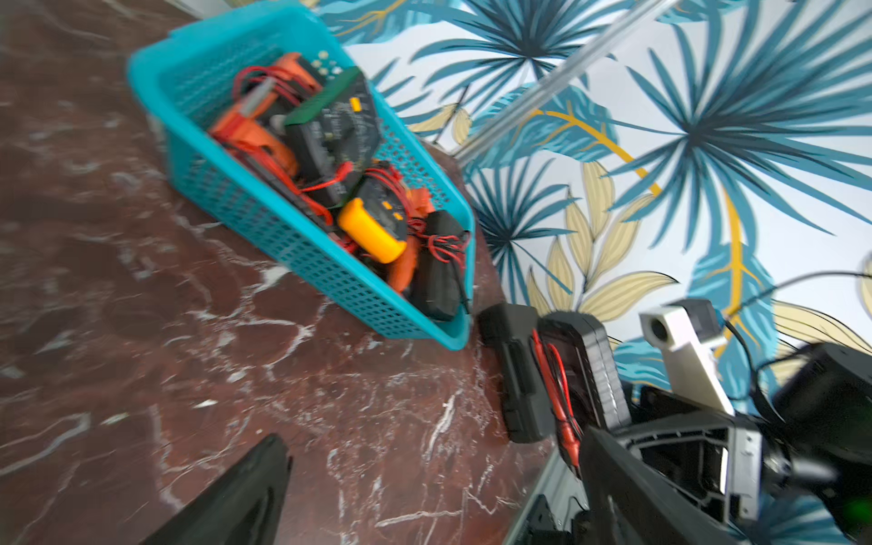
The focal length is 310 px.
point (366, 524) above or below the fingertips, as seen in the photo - below
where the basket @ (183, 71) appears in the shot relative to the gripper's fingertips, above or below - above
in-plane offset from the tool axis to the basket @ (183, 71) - left: 18 cm, up: 11 cm
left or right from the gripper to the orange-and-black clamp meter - left
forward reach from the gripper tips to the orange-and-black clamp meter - 23 cm
